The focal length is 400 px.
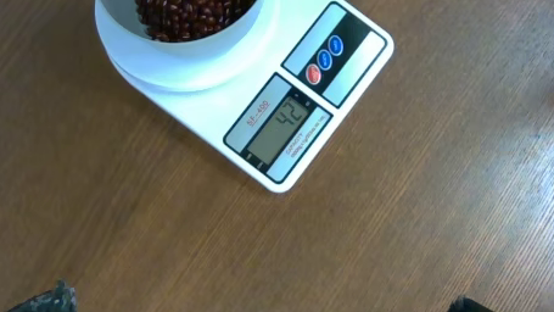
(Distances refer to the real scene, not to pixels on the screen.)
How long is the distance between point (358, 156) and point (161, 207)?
0.161 meters

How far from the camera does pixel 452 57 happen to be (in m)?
0.326

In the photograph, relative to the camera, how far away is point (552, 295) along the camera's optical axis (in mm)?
284

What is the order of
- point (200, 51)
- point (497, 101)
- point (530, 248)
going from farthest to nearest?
point (497, 101) > point (530, 248) > point (200, 51)

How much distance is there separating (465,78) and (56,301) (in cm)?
32.4

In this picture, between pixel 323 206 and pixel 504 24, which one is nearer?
pixel 323 206

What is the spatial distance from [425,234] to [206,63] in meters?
0.207

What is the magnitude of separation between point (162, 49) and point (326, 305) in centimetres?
21.4

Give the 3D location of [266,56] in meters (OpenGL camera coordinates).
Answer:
(-0.009, 0.076, -0.309)

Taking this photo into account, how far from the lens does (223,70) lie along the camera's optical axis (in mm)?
295

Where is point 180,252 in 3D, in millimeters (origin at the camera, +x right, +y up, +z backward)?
(-75, -75, -302)

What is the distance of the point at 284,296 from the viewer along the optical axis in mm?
292

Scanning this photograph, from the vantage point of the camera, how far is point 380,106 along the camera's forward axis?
320mm

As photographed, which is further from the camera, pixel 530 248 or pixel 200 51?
pixel 530 248

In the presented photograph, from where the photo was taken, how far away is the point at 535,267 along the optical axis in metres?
0.289

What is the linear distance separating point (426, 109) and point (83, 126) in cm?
28.2

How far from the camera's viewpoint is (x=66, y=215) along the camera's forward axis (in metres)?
0.313

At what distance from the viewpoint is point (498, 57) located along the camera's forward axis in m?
0.324

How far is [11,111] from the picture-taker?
33.5 centimetres

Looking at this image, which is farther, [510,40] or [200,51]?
[510,40]

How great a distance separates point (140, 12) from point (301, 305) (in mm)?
248

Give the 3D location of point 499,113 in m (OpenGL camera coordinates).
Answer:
(0.174, 0.033, -0.315)

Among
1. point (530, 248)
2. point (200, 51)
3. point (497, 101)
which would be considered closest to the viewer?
point (200, 51)
